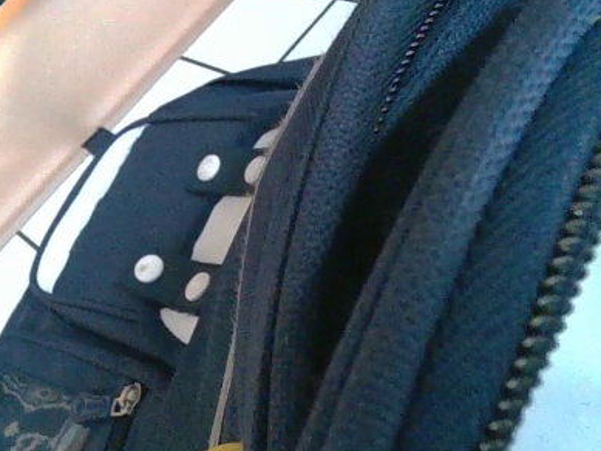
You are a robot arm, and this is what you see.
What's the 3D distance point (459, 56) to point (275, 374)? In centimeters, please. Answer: about 4.6 cm
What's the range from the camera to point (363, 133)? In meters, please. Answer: about 0.077 m
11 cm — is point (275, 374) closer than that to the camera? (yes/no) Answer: yes
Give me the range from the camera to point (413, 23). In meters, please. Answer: about 0.079 m
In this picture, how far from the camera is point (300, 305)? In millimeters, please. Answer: about 75 mm
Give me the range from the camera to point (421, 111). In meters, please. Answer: about 0.080 m
